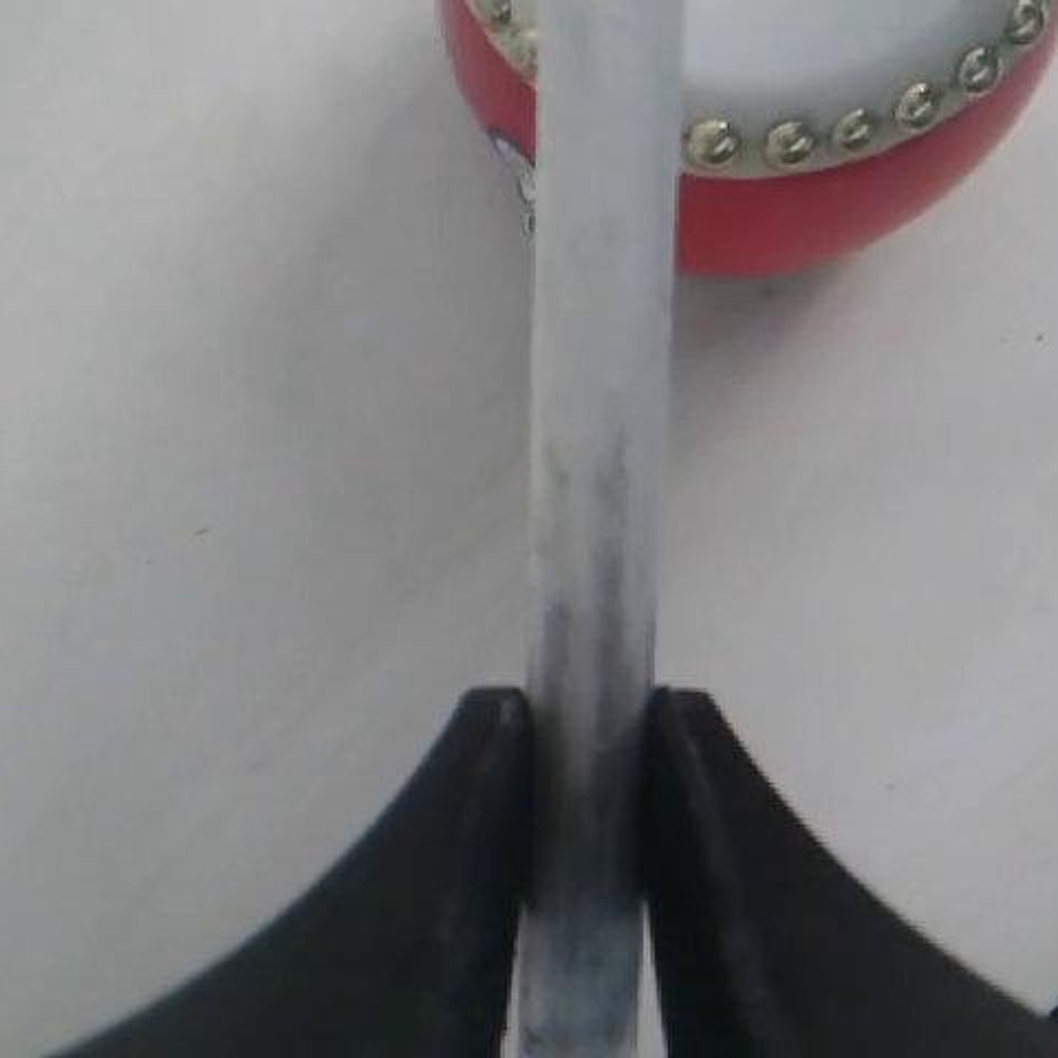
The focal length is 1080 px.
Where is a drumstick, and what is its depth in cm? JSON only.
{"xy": [607, 78], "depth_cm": 10.9}
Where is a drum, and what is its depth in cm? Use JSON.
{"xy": [843, 115], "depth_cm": 19.6}
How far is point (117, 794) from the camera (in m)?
0.309
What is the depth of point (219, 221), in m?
0.313
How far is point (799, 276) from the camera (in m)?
0.297
